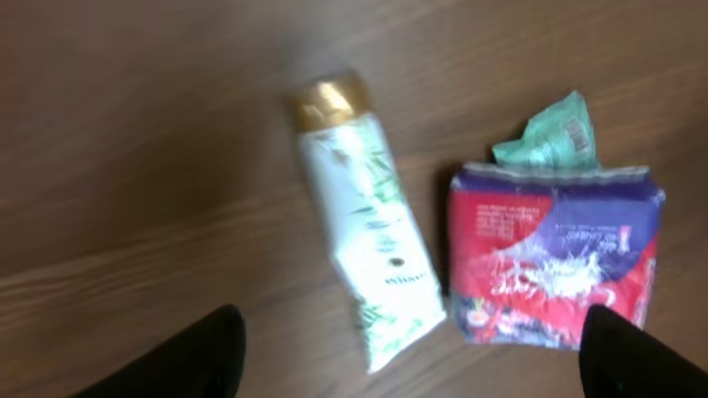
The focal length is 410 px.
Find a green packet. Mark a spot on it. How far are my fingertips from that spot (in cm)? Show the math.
Where the fingertips would meet: at (402, 327), depth ≈ 9.5 cm
Green packet: at (553, 147), depth ≈ 30.5 cm
Ahead = object depth - fingertip depth = 30.5 - 9.5 = 21.0 cm
Right of the fingertips ≈ 11.1 cm
Down from the fingertips ≈ -6.0 cm
Distance = sqrt(ahead^2 + right^2 + down^2) = sqrt(21.0^2 + 11.1^2 + (-6.0)^2) = 24.5 cm
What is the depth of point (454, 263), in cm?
28.3
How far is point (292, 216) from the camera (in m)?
0.288
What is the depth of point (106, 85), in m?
0.242
